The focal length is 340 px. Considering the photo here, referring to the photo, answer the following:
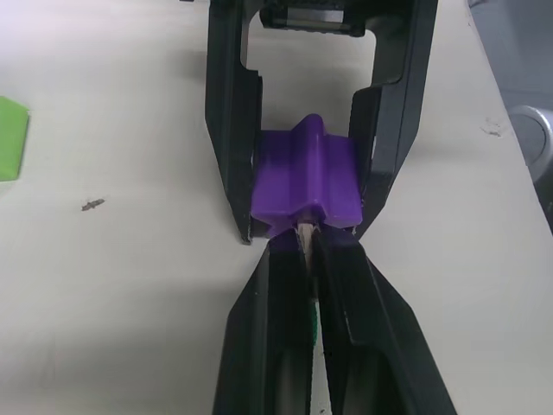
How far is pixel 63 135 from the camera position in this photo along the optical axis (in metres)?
0.121

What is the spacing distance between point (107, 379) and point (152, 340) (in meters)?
0.015

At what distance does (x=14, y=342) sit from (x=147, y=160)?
2.57 inches

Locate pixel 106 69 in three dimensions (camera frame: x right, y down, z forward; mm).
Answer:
(-68, -55, 134)

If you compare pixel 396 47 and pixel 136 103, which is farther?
pixel 136 103

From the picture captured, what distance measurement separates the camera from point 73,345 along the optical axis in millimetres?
93

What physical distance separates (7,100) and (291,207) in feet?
0.345

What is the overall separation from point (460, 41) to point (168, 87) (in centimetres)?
12.9

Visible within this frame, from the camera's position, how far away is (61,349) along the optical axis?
92 millimetres

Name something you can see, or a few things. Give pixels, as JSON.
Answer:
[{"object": "lace", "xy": [306, 235]}]

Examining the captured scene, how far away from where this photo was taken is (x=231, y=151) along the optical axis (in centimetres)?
9.0

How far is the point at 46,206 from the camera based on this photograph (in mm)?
109

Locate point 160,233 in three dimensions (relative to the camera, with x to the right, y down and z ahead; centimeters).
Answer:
(-3.7, 0.8, 10.7)

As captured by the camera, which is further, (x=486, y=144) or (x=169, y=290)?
(x=486, y=144)

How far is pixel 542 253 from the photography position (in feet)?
0.365

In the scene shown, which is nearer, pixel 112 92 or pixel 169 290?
pixel 169 290

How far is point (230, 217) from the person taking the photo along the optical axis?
11.0 cm

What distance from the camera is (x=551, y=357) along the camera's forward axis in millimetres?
98
